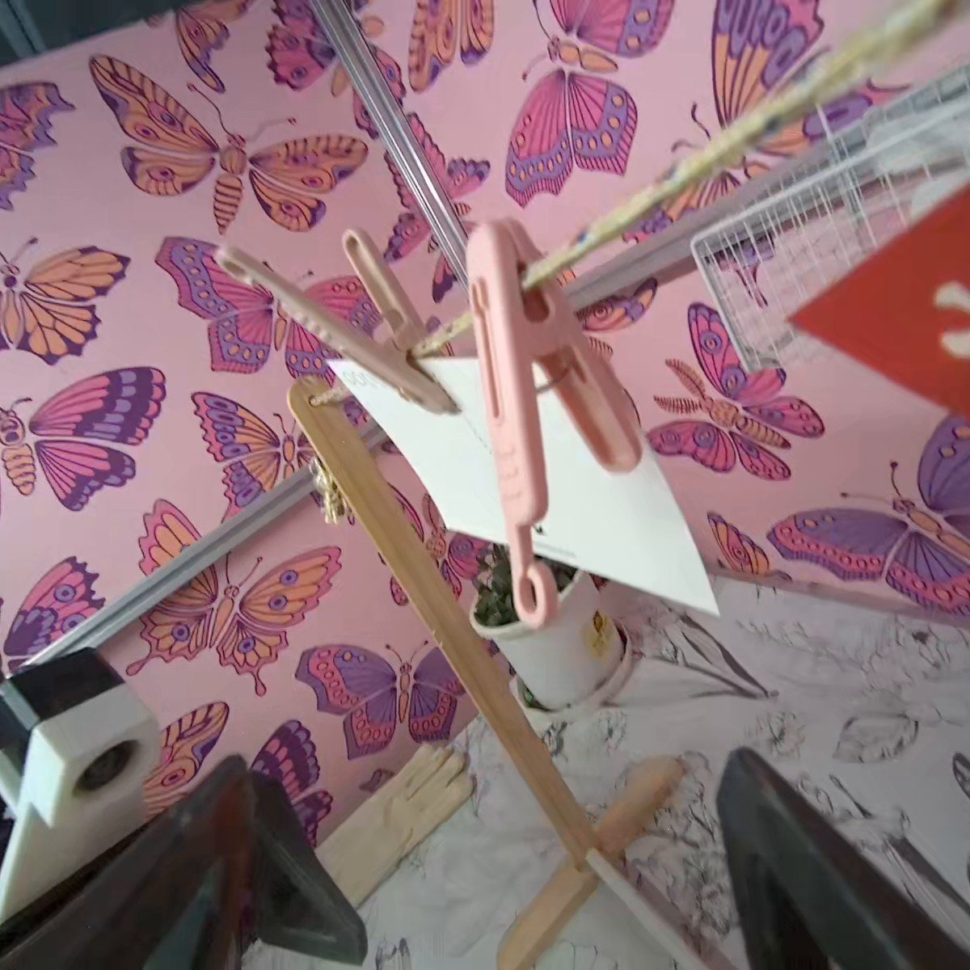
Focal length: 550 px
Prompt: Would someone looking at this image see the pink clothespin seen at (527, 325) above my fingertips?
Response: yes

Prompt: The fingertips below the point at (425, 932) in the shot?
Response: no

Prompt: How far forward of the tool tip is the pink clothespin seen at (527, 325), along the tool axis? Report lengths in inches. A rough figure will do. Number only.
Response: 2

